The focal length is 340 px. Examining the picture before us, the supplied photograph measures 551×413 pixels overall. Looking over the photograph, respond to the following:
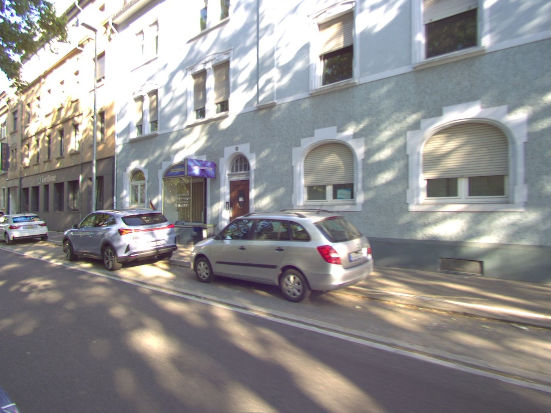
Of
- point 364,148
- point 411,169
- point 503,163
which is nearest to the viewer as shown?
point 503,163

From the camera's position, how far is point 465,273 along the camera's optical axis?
26.1 ft

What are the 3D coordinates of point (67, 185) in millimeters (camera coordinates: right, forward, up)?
(-13808, 21938, 1377)

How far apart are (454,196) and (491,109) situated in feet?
6.46

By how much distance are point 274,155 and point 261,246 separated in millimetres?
5482

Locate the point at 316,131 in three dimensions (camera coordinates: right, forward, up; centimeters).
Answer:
(120, 1035, 218)

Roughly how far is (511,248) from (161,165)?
13.0 metres

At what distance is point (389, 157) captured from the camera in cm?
905

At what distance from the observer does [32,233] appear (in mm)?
15863

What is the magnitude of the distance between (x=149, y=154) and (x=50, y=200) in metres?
13.1

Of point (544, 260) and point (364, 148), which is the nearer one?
point (544, 260)

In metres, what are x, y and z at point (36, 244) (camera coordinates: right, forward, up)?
(-11.82, 16.24, -1.81)

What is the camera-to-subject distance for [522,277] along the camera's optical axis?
289 inches

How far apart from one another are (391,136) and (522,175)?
2893 mm

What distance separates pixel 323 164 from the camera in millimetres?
10444

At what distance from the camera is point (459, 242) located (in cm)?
805

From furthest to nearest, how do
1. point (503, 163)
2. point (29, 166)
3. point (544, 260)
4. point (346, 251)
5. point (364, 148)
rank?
point (29, 166), point (364, 148), point (503, 163), point (544, 260), point (346, 251)

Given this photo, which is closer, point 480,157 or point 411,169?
point 480,157

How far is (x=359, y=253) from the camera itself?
6029mm

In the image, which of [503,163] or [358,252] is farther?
[503,163]

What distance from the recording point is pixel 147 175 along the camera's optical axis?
52.1ft

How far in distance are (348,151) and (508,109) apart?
12.3 ft

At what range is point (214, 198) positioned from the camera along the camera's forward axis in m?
13.1
